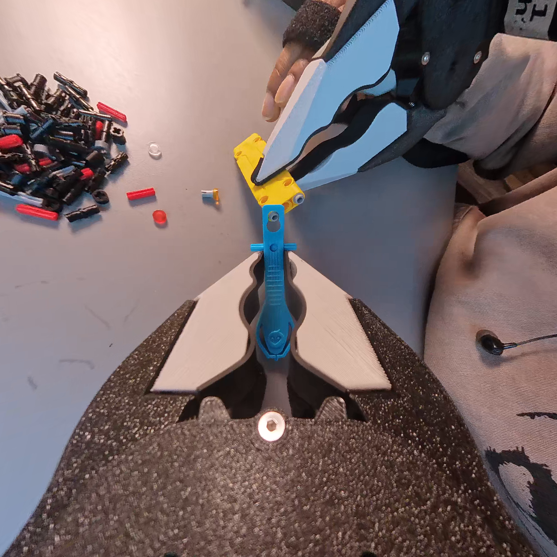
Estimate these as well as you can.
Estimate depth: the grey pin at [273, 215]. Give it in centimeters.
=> 13.2 centimeters
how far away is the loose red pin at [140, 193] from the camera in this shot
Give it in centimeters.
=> 14.6 centimeters
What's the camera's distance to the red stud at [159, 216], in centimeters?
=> 15.0 centimeters
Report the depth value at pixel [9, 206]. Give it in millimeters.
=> 123 millimeters
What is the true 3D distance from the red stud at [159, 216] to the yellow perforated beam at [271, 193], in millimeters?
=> 74 millimeters
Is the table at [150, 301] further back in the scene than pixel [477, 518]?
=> yes
